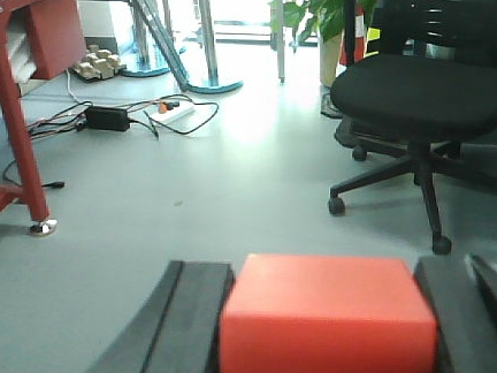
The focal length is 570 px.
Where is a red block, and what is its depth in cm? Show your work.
Position in the image: (329, 337)
Opposite edges: (220, 345), (435, 345)
Span in pixels = 435 - 220 = 215 px
Real span ≈ 3.1 cm
Distance = focal length · real span / span in pixels = 570 · 3.1 / 215 = 8.2 cm
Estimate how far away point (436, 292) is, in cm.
9.0
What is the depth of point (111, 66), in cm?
306.6
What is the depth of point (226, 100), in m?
2.80
